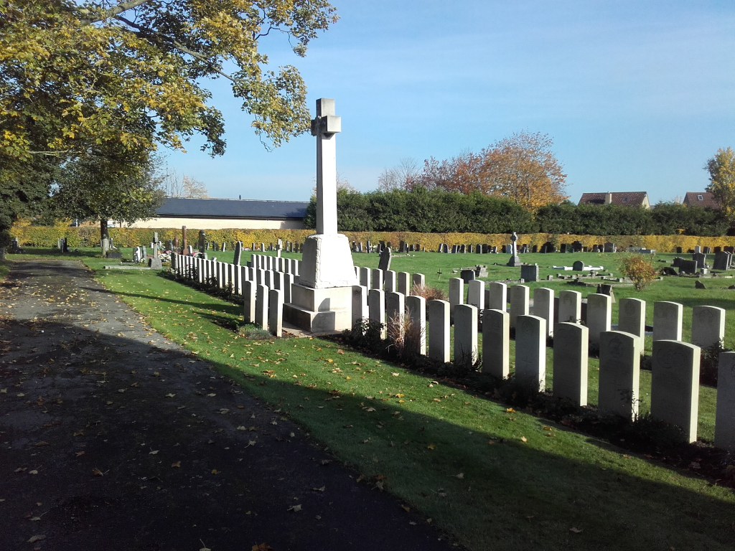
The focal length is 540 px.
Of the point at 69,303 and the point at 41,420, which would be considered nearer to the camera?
the point at 41,420

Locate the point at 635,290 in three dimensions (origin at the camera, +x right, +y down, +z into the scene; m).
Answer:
(7.93, 0.44, 15.92)

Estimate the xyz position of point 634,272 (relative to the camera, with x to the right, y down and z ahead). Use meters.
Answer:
(7.77, -0.07, 15.64)

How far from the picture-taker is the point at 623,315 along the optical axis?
7.96 meters

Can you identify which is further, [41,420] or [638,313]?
[638,313]

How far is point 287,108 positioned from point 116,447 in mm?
14042

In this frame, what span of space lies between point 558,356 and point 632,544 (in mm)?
2654

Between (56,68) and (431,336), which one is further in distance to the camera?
(56,68)

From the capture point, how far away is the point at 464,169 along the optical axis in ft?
214

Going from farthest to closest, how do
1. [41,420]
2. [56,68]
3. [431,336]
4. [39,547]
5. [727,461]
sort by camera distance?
[56,68] > [431,336] > [41,420] > [727,461] > [39,547]

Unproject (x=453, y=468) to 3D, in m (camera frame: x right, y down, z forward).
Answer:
(0.67, 1.50, 4.19)

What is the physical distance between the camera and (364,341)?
8.62 meters

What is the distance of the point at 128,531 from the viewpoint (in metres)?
3.36

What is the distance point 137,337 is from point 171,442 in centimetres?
491

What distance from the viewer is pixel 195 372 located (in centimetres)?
699

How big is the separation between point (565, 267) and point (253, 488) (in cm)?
2369

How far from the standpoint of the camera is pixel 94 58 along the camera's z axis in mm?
11820

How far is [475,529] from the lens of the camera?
3330 mm

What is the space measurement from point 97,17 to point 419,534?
14528 mm

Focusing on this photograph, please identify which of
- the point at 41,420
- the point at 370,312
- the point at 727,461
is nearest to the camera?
the point at 727,461

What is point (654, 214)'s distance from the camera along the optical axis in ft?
160

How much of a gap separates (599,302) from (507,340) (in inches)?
109

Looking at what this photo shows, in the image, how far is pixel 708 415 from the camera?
5668mm
